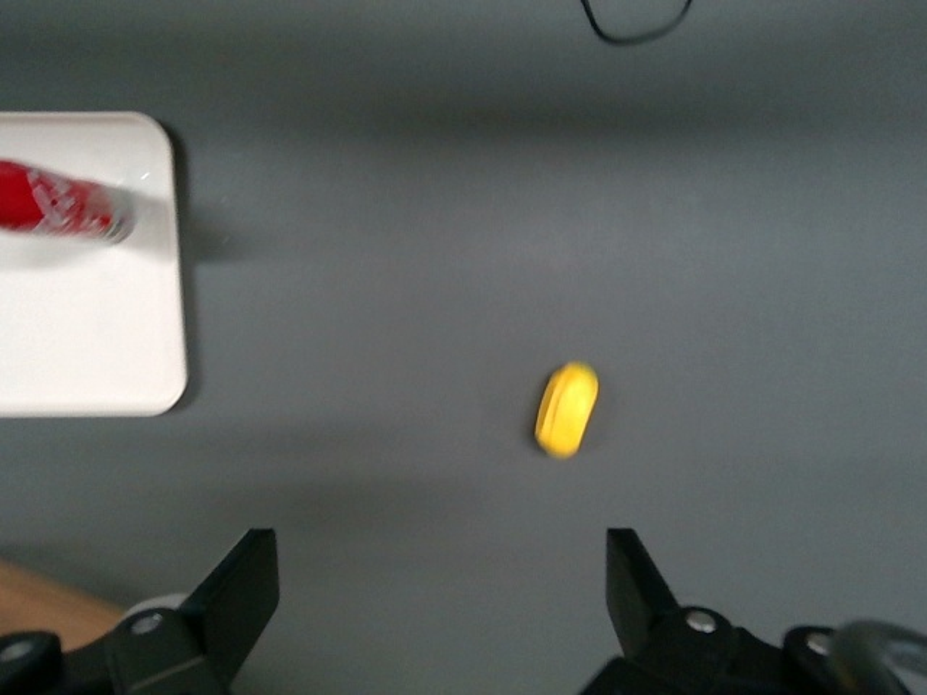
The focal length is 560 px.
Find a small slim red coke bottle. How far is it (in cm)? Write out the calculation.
Position in the image: (47, 203)
Opposite edges: (62, 235), (67, 179)
Span in pixels = √((67 - 62)² + (235 - 179)²) = 56 px
True span ≈ 4.3 cm
Distance = focal length · true span / span in pixels = 560 · 4.3 / 56 = 43.0 cm
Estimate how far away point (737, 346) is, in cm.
53.1
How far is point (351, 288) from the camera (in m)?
0.52
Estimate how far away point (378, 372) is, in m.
0.52
